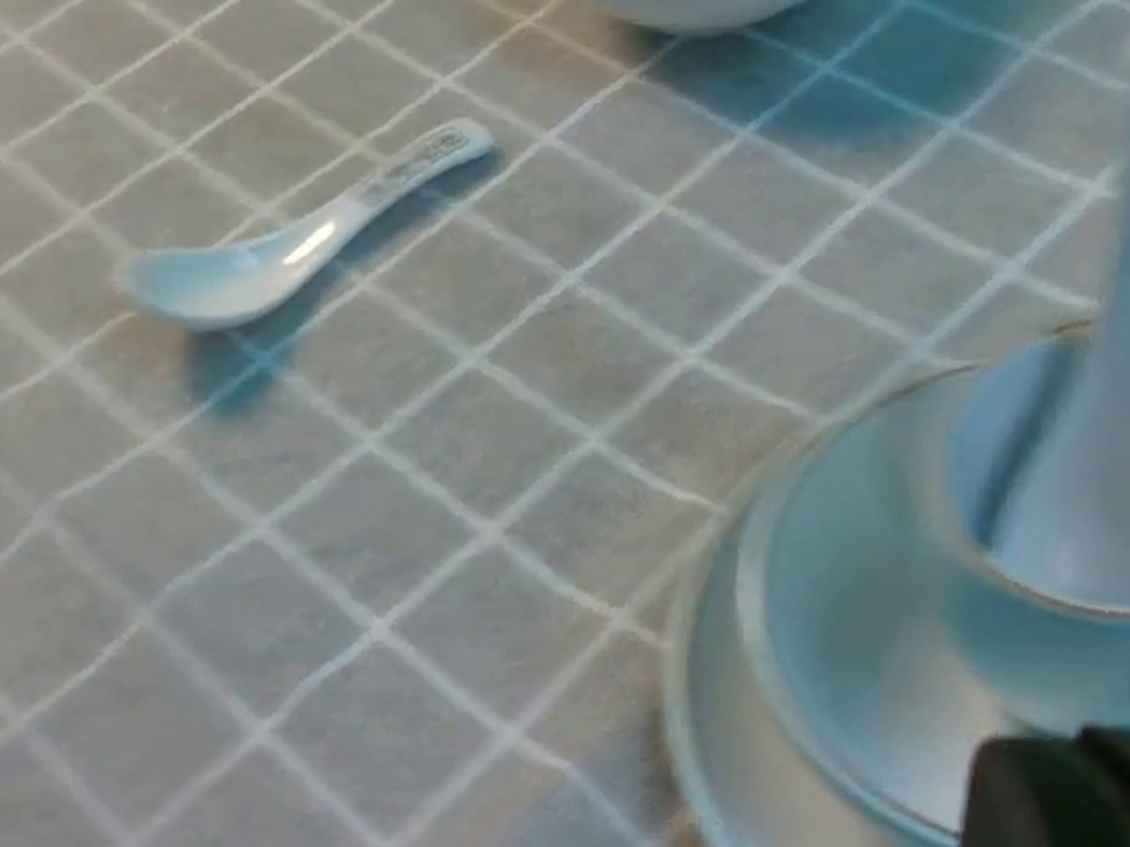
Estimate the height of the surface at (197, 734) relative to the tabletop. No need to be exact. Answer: Around 0 cm.
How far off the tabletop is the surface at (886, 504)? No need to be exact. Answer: Around 3 cm.
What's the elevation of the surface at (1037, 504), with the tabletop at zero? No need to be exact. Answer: Around 6 cm.
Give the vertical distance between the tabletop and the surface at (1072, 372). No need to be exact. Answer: Around 8 cm.
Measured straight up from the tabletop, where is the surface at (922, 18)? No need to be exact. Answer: Around 0 cm.
